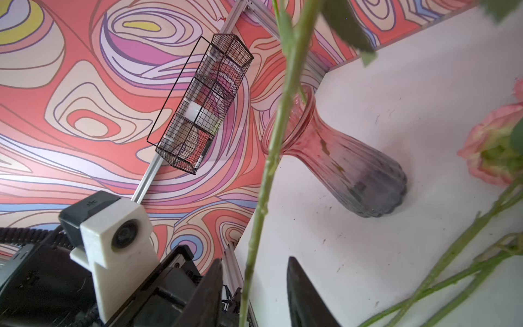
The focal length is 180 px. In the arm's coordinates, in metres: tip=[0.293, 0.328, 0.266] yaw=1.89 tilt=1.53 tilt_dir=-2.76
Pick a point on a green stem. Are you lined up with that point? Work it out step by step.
Green stem: pixel (374, 317)
Going straight down, the gripper lands: below the image
Error right in the image ≈ -0.061 m
Error up in the image ≈ 0.053 m
Image right, in the arm's axes = (cos(yaw), sin(yaw)) = (cos(1.89), sin(1.89)) = (-0.314, 0.949)
Image up, in the arm's axes = (-sin(yaw), cos(yaw)) = (-0.949, -0.314)
Move = error right × image right + error up × image up = -0.061 × (-0.314, 0.949) + 0.053 × (-0.949, -0.314) = (-0.031, -0.075) m
Goal = tip + move = (0.293, 0.328) + (-0.031, -0.075) = (0.262, 0.253) m
Distance to move = √((-0.031)² + (-0.075)²) = 0.081 m
Lined up (within 0.02 m)? 0.081 ≥ 0.02, so no
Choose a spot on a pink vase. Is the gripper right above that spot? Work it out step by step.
Pink vase: pixel (364, 178)
Going straight down, the gripper lands: below the image
Error right in the image ≈ 0.049 m
Error up in the image ≈ 0.150 m
Image right, in the arm's axes = (cos(yaw), sin(yaw)) = (cos(1.89), sin(1.89)) = (-0.314, 0.949)
Image up, in the arm's axes = (-sin(yaw), cos(yaw)) = (-0.949, -0.314)
Move = error right × image right + error up × image up = 0.049 × (-0.314, 0.949) + 0.150 × (-0.949, -0.314) = (-0.158, -0.001) m
Goal = tip + move = (0.293, 0.328) + (-0.158, -0.001) = (0.135, 0.327) m
Distance to move = √((-0.158)² + (-0.001)²) = 0.158 m
Lined up (within 0.02 m)? 0.158 ≥ 0.02, so no
